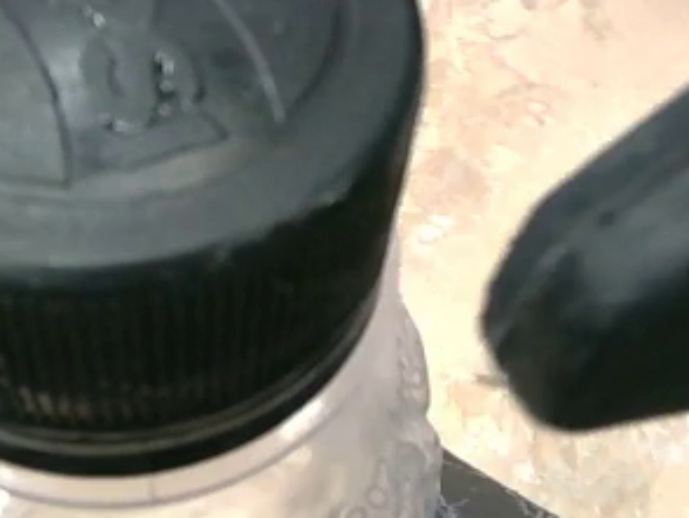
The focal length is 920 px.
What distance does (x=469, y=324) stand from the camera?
45.4cm

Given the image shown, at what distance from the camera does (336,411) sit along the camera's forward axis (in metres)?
0.070

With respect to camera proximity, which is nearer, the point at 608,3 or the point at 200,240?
the point at 200,240

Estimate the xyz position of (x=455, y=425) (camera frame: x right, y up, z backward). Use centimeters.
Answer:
(4.9, -7.6, -42.9)

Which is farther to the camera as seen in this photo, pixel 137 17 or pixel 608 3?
pixel 608 3

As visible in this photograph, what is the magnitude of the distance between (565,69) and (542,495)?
0.240 meters

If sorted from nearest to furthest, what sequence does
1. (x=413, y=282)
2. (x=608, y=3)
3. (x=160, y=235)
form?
(x=160, y=235) → (x=413, y=282) → (x=608, y=3)

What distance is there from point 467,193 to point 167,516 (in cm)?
43.2

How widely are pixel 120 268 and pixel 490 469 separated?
39.6 cm

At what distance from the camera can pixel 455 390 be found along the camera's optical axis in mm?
437

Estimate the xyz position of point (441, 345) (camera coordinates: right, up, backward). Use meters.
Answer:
(0.045, -0.041, -0.446)

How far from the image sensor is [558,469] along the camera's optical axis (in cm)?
42.5

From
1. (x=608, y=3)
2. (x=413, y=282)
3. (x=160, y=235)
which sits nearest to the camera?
(x=160, y=235)

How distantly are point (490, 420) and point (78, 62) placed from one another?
40.2 centimetres

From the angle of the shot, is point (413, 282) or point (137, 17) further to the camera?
point (413, 282)

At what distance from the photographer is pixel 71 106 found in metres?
0.047

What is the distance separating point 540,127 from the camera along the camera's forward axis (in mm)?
509

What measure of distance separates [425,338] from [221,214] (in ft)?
1.328

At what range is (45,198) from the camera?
0.147 feet

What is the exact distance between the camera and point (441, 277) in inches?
18.27

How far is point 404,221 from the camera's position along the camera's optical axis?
1.564ft

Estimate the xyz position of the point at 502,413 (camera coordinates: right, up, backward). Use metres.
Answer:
(0.071, -0.071, -0.434)
